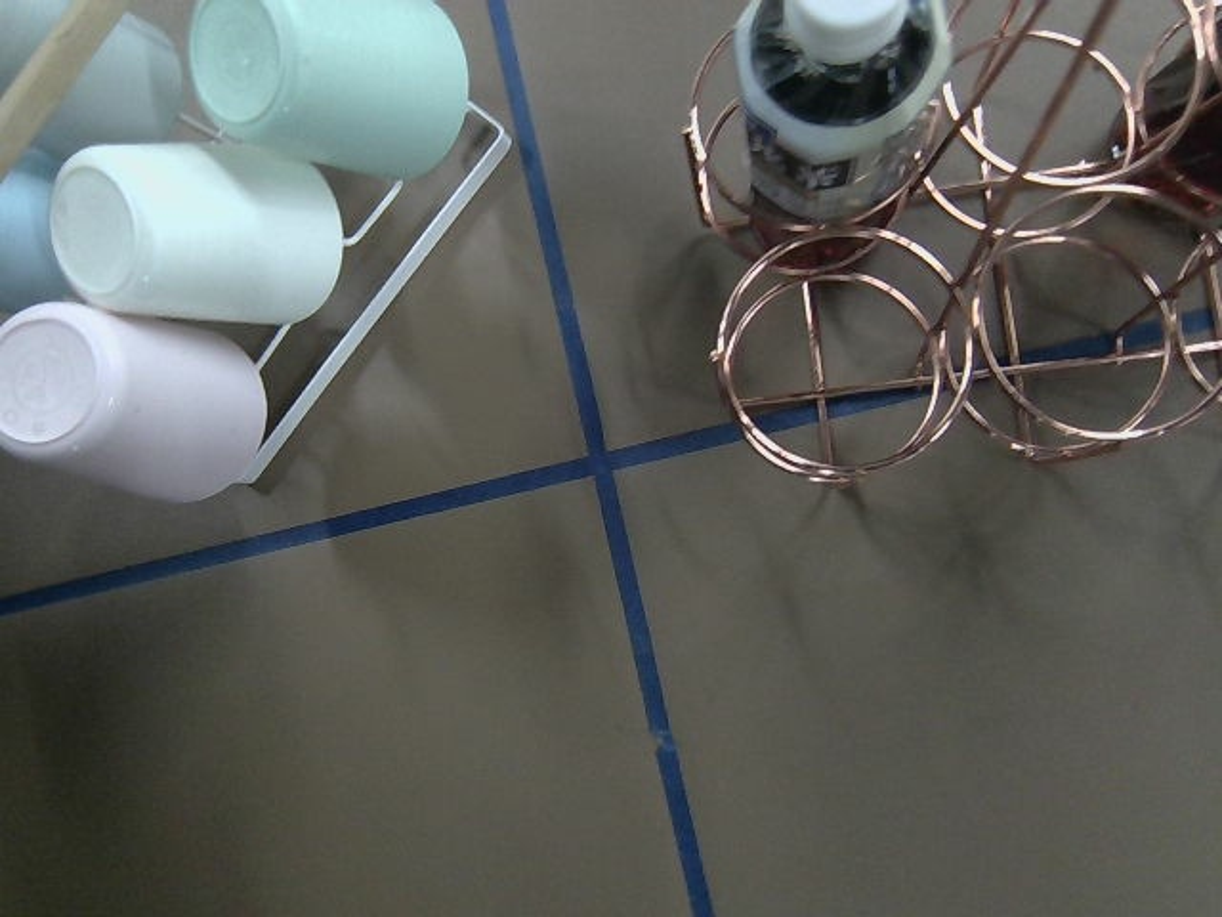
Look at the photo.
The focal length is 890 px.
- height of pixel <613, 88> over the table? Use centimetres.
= 0.0
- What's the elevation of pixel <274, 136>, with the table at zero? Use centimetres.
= 14.5
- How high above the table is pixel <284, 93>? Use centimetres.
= 15.9
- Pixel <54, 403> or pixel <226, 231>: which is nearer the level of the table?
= pixel <226, 231>
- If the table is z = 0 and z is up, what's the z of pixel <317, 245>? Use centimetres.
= 10.4
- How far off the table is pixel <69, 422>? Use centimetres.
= 16.3
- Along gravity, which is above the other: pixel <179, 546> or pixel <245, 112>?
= pixel <245, 112>
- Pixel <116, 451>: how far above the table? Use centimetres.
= 14.7
